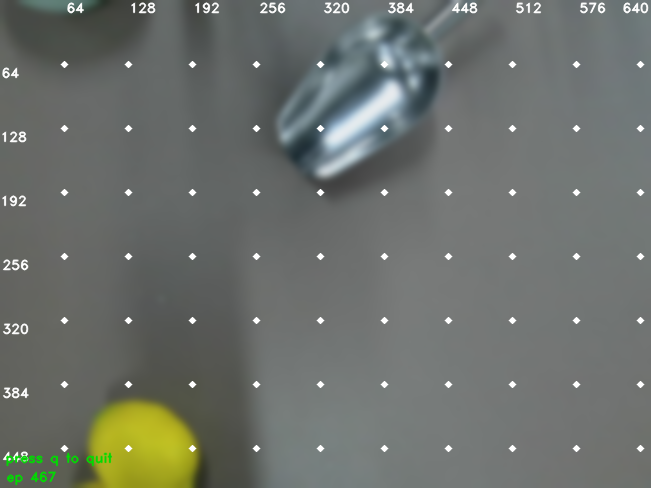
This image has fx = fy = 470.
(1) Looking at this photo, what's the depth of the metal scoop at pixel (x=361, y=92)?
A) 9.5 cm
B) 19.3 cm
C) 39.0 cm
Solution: C) 39.0 cm
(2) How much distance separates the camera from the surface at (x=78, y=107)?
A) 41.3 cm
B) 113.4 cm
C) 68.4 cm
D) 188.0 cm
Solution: A) 41.3 cm
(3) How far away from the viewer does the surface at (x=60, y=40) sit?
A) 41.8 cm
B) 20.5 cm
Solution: A) 41.8 cm
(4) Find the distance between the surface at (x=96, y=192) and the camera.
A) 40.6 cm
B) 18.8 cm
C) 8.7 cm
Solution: A) 40.6 cm
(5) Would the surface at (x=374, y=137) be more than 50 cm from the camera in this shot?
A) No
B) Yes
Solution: A) No
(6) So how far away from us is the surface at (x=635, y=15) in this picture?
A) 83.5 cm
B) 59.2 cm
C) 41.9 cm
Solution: C) 41.9 cm
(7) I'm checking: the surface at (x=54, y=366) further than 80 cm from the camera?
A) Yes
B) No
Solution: B) No
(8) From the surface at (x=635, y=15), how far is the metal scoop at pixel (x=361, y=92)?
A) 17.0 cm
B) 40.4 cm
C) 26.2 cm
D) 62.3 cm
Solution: C) 26.2 cm
